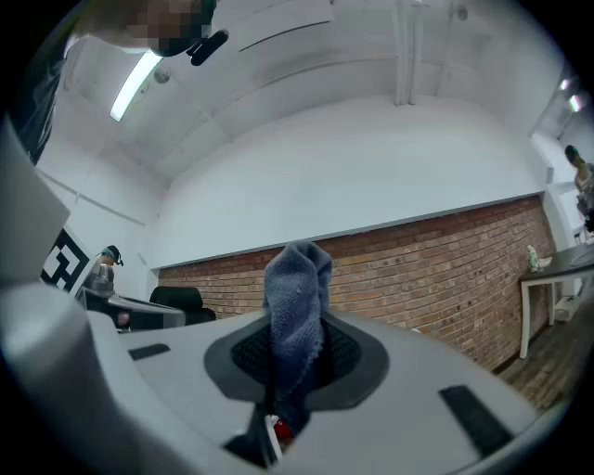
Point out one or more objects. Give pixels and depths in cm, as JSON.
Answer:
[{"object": "blue-grey cloth", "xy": [298, 305], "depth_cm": 8.5}]

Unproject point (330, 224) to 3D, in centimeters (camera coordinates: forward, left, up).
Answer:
(87.9, -19.0, 8.3)

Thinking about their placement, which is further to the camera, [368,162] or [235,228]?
[235,228]

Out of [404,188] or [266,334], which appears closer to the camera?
[266,334]

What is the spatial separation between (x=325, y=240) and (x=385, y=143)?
97.6 centimetres

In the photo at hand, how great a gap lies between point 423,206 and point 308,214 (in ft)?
2.54

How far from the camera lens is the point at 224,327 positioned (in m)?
0.07

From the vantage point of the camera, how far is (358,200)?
0.87 m

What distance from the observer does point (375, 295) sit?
79.4 cm

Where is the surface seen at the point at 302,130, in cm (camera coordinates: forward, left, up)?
(127.4, -1.1, 114.3)

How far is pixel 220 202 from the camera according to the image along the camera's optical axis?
1.29m

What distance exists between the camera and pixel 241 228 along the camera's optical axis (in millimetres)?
1094

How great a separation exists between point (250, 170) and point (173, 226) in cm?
136.0

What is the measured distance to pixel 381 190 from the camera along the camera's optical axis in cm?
84.3

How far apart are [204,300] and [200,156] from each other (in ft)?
7.16

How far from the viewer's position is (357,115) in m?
1.13

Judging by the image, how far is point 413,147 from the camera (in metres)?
0.86

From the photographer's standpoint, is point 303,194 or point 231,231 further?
point 231,231
